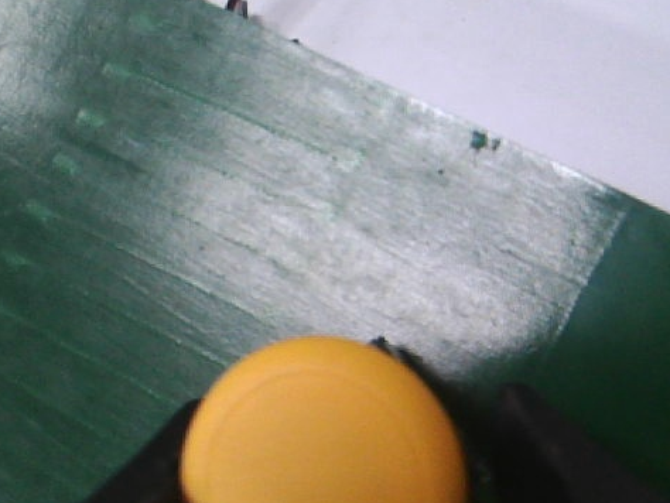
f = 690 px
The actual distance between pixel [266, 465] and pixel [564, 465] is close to 3.8 cm.
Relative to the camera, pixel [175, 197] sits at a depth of 18.3 cm.
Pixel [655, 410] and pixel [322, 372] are 9.0 cm apart.
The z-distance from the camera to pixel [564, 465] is 8.6 cm.
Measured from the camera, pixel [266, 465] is 9.1 cm away.
